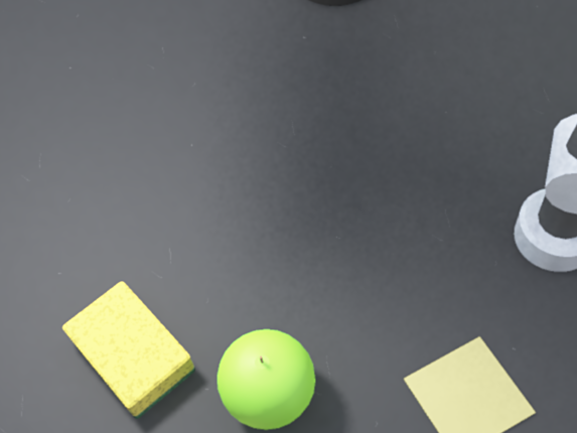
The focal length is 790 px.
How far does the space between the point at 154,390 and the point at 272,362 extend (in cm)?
11.1

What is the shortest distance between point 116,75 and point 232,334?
0.345m

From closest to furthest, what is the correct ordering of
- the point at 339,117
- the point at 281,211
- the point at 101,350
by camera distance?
the point at 101,350 < the point at 281,211 < the point at 339,117

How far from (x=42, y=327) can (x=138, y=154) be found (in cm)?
20.3

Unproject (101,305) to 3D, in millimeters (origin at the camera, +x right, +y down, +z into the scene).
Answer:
(-163, 77, 684)

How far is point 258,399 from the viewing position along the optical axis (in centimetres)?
59.6

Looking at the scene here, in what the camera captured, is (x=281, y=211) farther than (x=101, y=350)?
Yes

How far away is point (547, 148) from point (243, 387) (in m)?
0.395

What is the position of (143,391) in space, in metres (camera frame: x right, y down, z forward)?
(-0.118, 0.142, 0.640)

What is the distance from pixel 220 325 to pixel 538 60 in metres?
0.443

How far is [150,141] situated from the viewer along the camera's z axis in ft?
2.685

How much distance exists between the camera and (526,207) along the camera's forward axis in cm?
70.4

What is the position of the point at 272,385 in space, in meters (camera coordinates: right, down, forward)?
(-0.012, 0.128, 0.596)

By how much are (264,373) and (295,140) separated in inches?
11.31

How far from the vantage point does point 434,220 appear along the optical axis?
0.744 meters

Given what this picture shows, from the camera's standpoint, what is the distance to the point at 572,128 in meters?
0.620

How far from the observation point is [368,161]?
0.786 metres

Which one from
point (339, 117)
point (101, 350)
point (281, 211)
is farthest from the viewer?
point (339, 117)

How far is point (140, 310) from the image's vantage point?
0.679 meters

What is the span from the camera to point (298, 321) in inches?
27.46

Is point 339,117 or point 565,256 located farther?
point 339,117

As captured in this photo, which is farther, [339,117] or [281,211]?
[339,117]

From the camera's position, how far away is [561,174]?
1.971 feet
